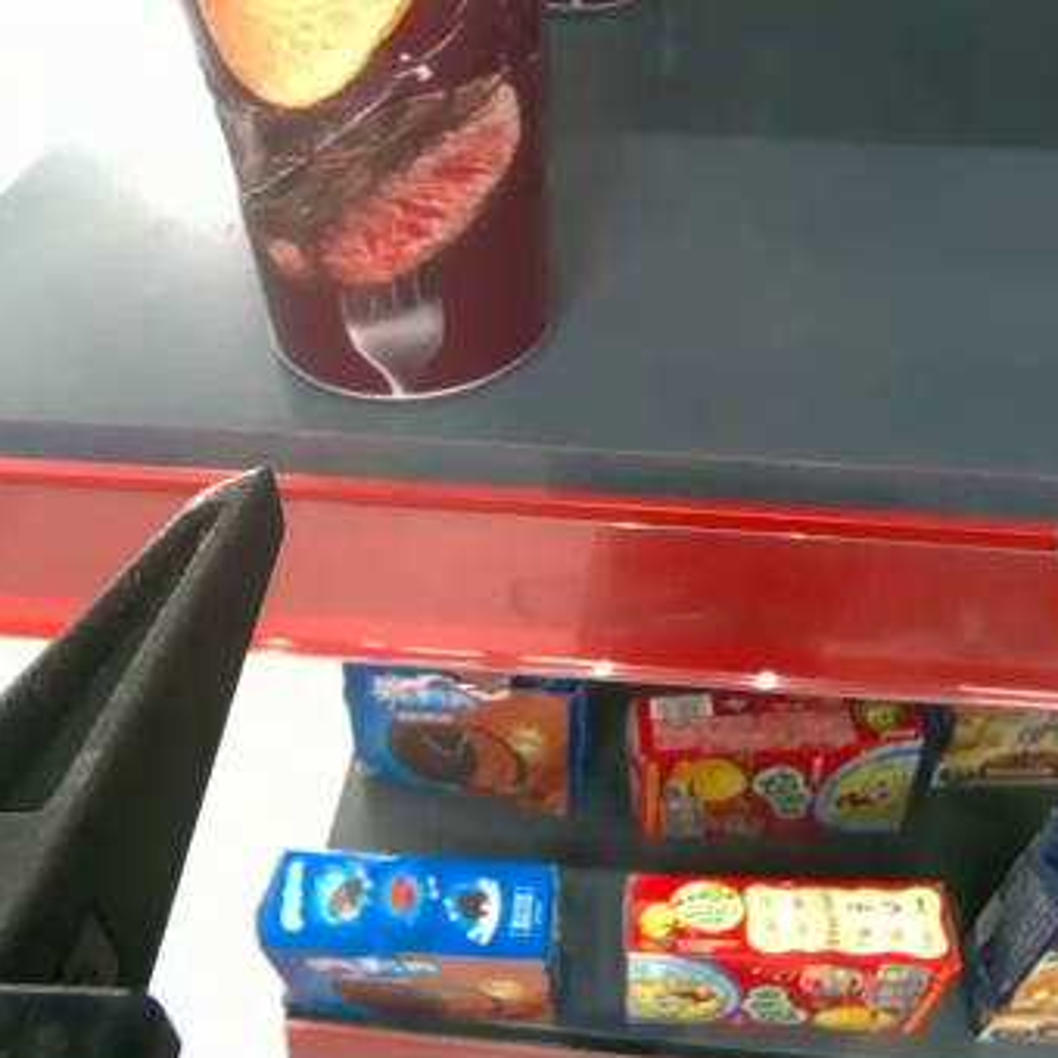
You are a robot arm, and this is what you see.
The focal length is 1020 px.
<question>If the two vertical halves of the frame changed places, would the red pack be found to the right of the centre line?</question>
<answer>no</answer>
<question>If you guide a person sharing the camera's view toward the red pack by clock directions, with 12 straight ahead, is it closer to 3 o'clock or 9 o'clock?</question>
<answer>3 o'clock</answer>
